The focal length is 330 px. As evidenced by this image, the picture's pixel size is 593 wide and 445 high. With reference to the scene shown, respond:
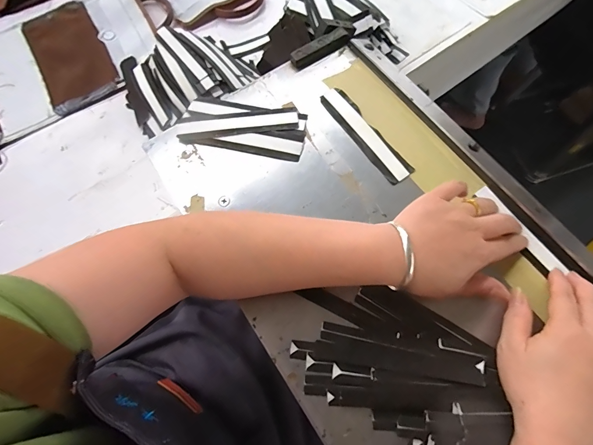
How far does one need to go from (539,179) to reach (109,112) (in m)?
1.385

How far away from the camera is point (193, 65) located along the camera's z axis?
49.8cm

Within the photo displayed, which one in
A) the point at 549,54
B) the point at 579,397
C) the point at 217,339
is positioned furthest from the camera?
the point at 549,54

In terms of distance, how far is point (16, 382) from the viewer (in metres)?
0.184

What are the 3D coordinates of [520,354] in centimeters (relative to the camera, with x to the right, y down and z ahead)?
(17.7, 10.3, 26.4)

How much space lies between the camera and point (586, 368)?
0.242 m

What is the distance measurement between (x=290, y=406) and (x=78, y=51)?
2.247ft

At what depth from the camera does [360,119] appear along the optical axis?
0.378m

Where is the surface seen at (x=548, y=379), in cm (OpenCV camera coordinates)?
(18.5, 11.4, 24.5)

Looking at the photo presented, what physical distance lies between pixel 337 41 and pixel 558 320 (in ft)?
1.229

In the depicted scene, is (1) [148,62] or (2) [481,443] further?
(1) [148,62]

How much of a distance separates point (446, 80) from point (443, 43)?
0.123 metres

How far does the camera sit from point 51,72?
558 millimetres

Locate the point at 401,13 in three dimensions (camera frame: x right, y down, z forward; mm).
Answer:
(191, -380, 580)

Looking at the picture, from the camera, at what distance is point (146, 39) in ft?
1.825

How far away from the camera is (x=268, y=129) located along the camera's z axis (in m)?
0.379

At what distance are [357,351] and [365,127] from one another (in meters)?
0.239

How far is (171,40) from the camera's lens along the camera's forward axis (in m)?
0.523

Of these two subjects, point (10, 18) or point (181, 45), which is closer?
point (181, 45)

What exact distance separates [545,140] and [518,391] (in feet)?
5.016

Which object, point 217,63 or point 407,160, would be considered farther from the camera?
point 217,63

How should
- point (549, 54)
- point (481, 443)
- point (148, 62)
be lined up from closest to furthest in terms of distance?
point (481, 443) < point (148, 62) < point (549, 54)

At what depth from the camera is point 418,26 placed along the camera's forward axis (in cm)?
57.1
